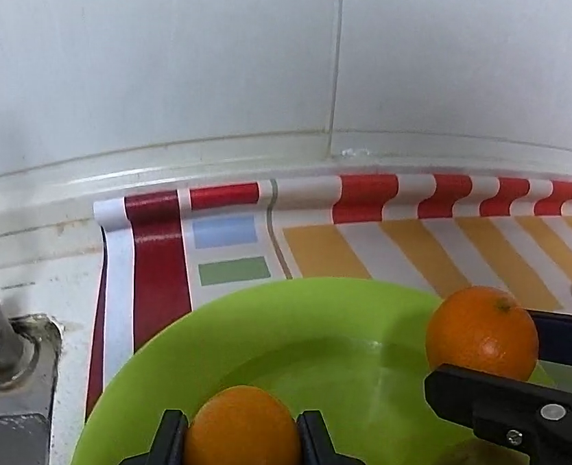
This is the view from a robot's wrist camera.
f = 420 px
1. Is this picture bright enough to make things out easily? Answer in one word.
Yes
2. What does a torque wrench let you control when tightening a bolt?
The tightening torque applied
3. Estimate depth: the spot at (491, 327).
12.1 cm
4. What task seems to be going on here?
Picking or placing orange fruit
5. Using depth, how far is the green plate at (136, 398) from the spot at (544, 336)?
16.2 cm
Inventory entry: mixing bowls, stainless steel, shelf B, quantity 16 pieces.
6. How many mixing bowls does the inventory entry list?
16 pieces
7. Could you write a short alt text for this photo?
A gripper holds an orange fruit over a green plate on a striped cloth beside a tiled wall.
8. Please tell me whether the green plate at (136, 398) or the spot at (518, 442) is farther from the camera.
The green plate at (136, 398)
